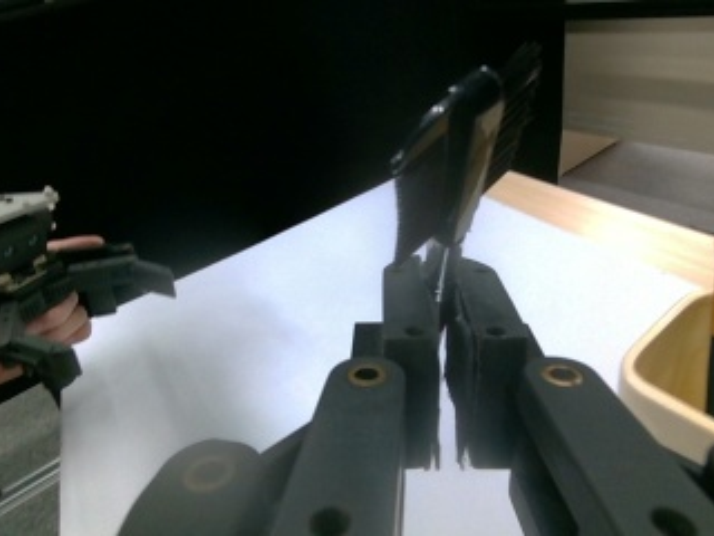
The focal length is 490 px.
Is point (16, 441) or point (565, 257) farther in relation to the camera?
point (16, 441)

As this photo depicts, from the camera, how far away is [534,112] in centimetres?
131.5

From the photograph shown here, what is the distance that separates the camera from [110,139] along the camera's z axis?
0.897 m

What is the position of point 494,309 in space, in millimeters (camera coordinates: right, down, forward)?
(24, 7, 84)

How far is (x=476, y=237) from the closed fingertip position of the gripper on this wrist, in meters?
0.423

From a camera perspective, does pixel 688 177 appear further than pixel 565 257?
Yes

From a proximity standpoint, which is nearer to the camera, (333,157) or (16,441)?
(333,157)

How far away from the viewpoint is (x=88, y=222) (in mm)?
923

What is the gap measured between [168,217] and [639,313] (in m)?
0.878

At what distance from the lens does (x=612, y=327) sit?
364 mm

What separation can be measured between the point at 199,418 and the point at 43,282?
6.17 inches

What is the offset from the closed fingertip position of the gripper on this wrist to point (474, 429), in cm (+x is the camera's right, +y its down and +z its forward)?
(0.2, 1.9, -3.2)

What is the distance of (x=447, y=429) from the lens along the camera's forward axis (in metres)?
0.331

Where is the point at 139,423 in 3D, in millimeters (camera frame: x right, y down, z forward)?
(-183, 131, 420)

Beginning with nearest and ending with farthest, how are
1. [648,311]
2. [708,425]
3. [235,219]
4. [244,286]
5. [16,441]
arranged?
[708,425] < [648,311] < [244,286] < [235,219] < [16,441]

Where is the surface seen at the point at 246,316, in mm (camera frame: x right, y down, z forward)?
(-113, 50, 511)

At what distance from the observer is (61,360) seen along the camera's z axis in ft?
1.004

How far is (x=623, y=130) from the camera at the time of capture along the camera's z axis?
1.523 metres

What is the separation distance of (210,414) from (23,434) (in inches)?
59.65

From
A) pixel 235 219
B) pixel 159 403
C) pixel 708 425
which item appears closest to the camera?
pixel 708 425

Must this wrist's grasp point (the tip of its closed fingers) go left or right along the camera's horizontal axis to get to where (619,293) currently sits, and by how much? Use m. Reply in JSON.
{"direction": "right", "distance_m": 0.203}

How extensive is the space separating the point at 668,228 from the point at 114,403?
1.850 ft

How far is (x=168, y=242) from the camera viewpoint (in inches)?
39.77

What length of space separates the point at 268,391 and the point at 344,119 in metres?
0.810

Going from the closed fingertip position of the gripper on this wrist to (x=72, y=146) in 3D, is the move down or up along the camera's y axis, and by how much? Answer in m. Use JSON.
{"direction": "up", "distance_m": 0.220}

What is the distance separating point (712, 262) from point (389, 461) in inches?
19.25

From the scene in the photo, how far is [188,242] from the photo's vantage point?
1.031 m
